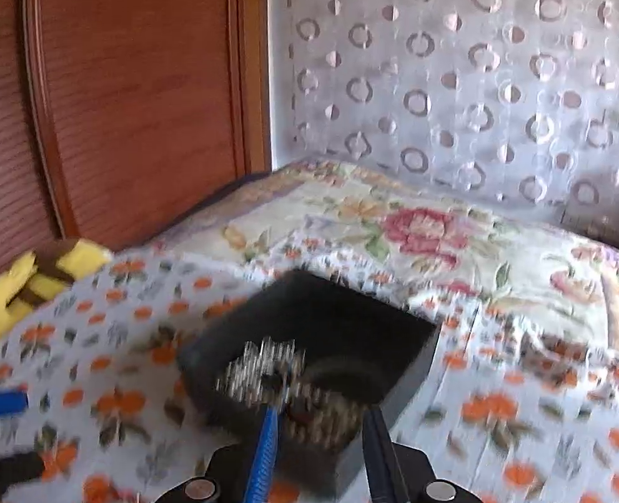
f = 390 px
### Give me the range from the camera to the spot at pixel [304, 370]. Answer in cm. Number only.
27.1

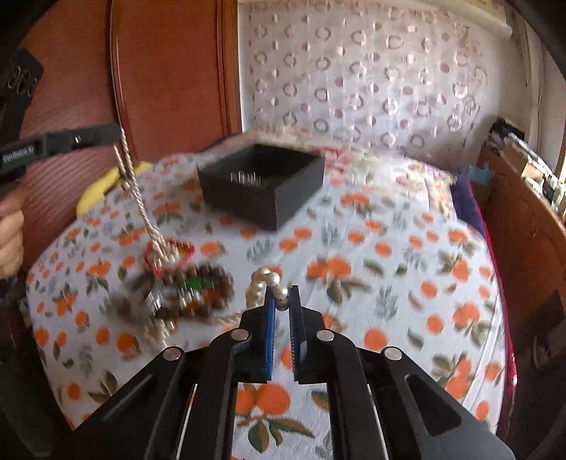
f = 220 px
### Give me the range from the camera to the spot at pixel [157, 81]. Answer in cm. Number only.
69.6

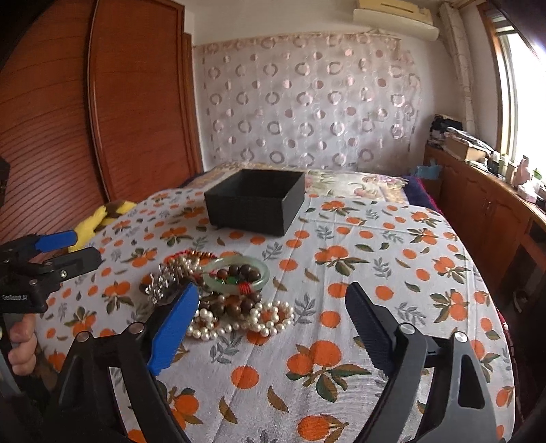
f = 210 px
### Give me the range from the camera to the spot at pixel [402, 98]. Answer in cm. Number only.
145.3

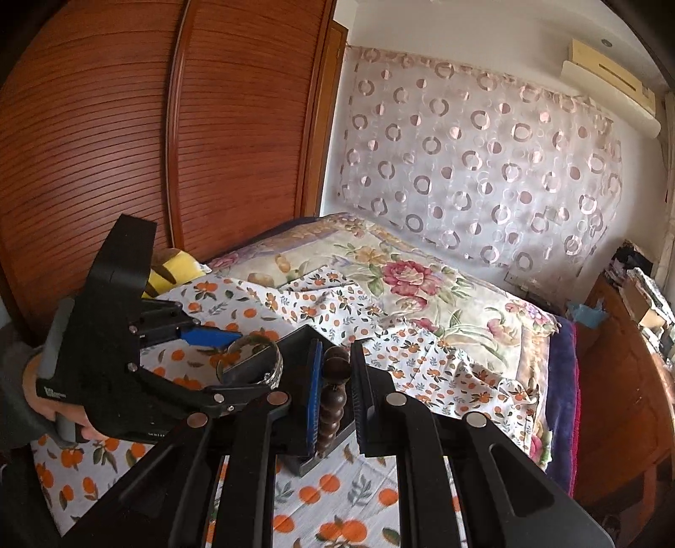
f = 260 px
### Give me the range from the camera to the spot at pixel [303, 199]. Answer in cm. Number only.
137.1

